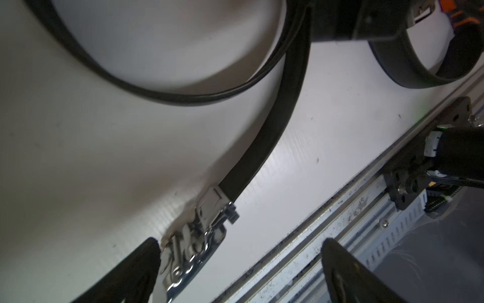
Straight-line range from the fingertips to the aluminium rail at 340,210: 16.4 centimetres.
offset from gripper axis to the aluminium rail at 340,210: 12.1 centimetres right / 6.4 centimetres down.
